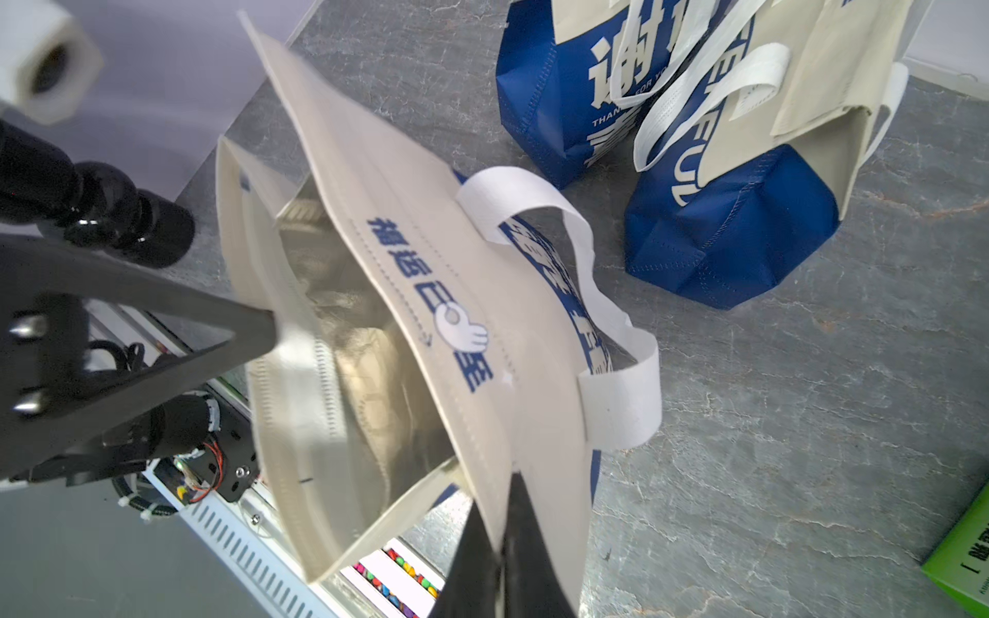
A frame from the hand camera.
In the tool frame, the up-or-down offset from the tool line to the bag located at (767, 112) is 8.9 cm up.
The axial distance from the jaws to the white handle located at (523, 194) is 9.1 cm.
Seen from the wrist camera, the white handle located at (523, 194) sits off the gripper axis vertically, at 5.9 cm up.
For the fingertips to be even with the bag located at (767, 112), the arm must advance 14.5 cm.
